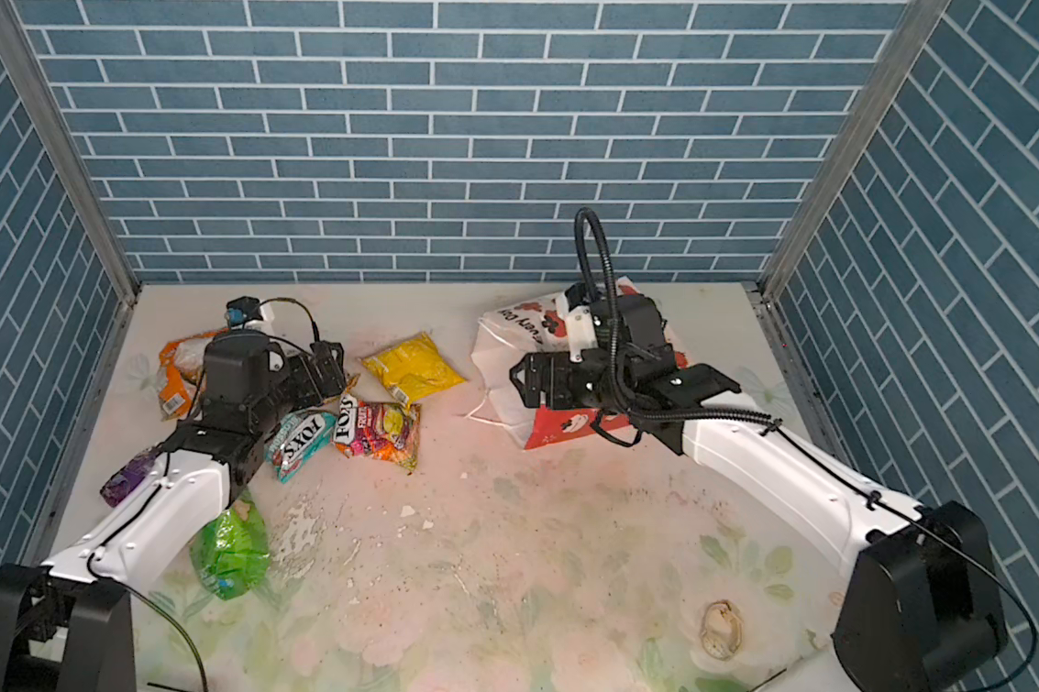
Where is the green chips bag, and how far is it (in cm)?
(237, 542), 80.5 cm
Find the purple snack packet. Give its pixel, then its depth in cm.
(123, 481), 92.8 cm
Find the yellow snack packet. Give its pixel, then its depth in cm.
(414, 366), 108.6 cm
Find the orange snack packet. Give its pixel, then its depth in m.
(189, 352), 1.074 m
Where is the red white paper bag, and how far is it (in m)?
(510, 330), 0.981 m
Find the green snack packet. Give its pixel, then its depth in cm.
(295, 438), 97.9 cm
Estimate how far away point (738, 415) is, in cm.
58.2
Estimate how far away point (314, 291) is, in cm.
125.0
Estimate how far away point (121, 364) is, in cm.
114.5
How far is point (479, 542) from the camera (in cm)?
93.1
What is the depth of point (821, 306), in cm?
114.6
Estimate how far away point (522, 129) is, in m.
1.036
